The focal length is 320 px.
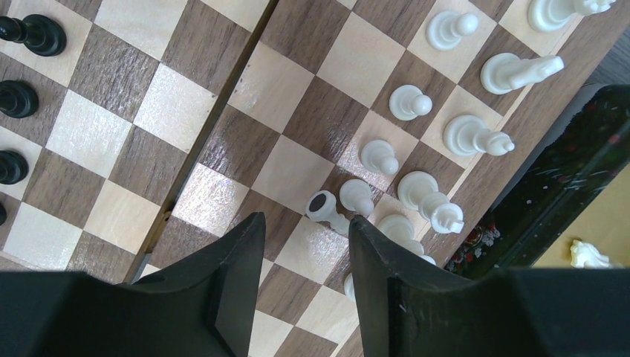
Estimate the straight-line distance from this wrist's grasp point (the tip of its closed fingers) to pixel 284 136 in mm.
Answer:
41

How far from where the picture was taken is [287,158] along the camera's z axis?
153 millimetres

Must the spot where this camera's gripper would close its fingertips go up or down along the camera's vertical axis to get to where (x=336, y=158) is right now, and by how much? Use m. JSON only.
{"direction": "up", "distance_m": 0.029}

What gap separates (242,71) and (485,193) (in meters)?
0.14

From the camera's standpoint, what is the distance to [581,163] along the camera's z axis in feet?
0.49

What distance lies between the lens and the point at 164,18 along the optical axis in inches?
5.25

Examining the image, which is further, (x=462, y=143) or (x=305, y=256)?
(x=305, y=256)

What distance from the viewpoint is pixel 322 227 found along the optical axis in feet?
0.54

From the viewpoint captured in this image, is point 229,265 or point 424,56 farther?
point 424,56

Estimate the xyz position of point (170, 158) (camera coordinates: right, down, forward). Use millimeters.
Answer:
(-66, -11, 150)

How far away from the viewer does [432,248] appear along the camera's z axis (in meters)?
0.17

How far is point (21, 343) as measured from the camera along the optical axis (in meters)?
0.03

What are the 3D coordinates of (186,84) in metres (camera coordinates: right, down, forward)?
(-0.055, -0.043, 0.141)

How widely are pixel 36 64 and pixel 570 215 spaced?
0.794ft

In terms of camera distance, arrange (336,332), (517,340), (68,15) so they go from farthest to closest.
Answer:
(336,332), (68,15), (517,340)

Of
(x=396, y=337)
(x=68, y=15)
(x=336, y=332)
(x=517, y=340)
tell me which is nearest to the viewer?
(x=517, y=340)

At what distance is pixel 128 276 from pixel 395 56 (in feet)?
0.56

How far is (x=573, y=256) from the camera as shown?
20.2 centimetres

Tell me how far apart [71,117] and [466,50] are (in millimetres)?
181

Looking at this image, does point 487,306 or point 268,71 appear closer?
point 487,306

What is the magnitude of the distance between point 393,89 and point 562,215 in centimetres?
9.5

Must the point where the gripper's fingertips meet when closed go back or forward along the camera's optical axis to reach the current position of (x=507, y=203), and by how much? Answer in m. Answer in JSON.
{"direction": "forward", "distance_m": 0.026}

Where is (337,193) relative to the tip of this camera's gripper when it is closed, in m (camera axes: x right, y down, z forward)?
(0.016, -0.013, 0.012)

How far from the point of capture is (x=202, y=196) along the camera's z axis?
156mm

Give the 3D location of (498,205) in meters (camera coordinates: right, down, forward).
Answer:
(0.106, 0.013, 0.180)

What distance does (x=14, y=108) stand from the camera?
0.439 ft

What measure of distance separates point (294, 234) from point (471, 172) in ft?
0.31
